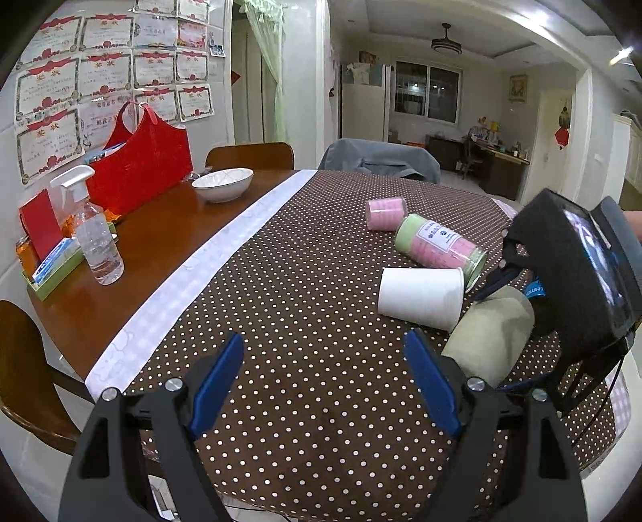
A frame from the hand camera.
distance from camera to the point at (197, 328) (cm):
25.3
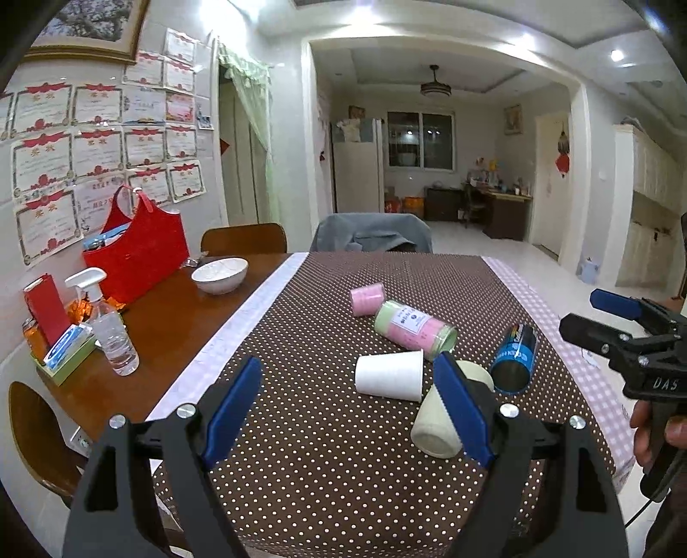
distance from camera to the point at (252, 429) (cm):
29.3
